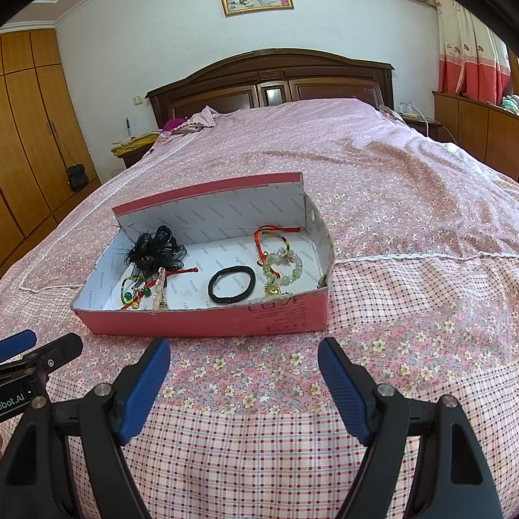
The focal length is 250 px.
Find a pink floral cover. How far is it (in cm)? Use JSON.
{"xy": [446, 283], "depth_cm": 18.3}
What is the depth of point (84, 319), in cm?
23.8
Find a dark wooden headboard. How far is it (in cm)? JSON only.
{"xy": [269, 76], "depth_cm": 143.2}
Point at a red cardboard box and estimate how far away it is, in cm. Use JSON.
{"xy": [214, 218], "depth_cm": 32.5}
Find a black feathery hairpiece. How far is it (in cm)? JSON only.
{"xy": [152, 253], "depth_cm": 29.5}
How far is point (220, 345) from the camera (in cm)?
21.7
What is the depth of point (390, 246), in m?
0.249
